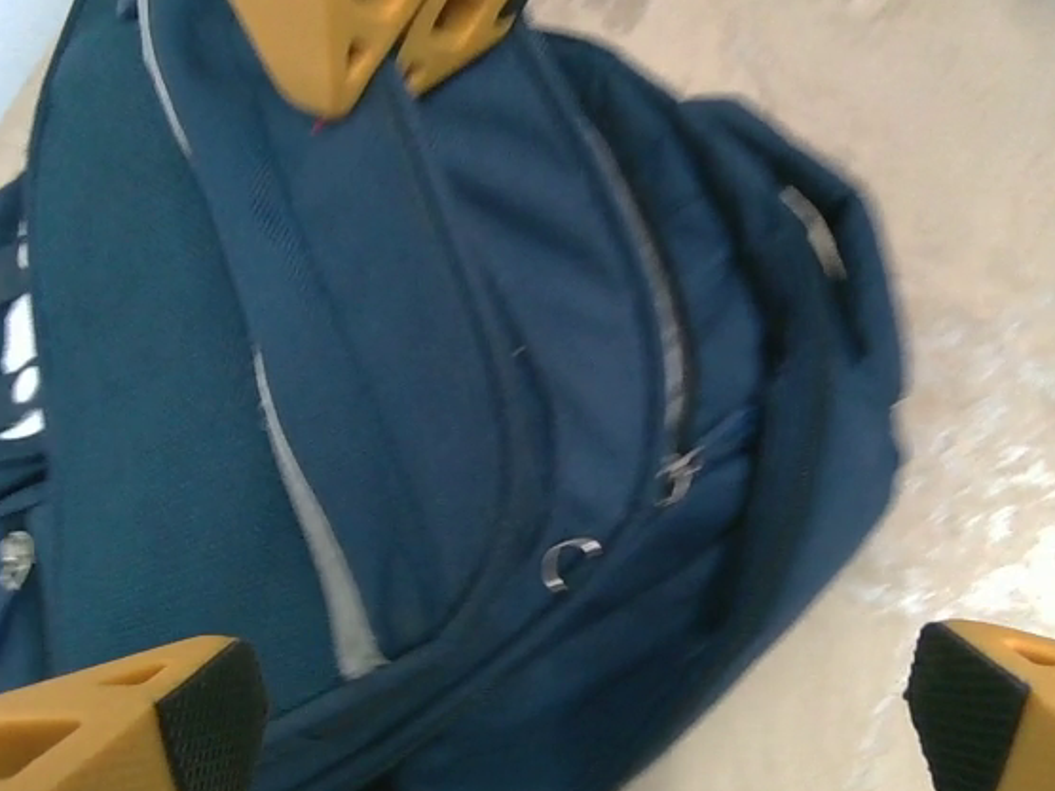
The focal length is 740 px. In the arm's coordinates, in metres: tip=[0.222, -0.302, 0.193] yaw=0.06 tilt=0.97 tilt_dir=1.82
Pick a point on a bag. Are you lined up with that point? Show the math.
Bag: at (448, 414)
Spot straight below the gripper: (717, 736)
Error right in the image ≈ -0.033 m
Error up in the image ≈ 0.050 m
Image right, in the arm's axes = (cos(yaw), sin(yaw)) = (cos(0.06), sin(0.06)) = (0.998, 0.060)
Image up, in the arm's axes = (-sin(yaw), cos(yaw)) = (-0.060, 0.998)
Move = error right × image right + error up × image up = -0.033 × (0.998, 0.060) + 0.050 × (-0.060, 0.998) = (-0.036, 0.048) m
Target = tip + move = (0.222, -0.302) + (-0.036, 0.048) = (0.186, -0.254) m
Length of the move = √((-0.036)² + 0.048²) = 0.060 m
Lined up (within 0.02 m)? 0.060 ≥ 0.02, so no
